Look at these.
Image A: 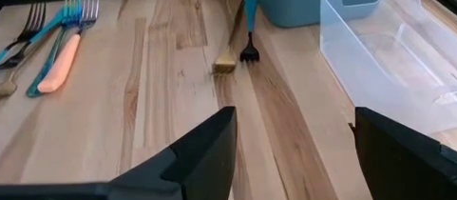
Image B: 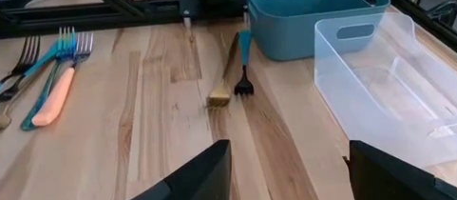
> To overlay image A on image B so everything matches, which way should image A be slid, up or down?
Down
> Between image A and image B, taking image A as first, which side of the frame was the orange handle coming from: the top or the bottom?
The top
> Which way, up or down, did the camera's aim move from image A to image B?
Up
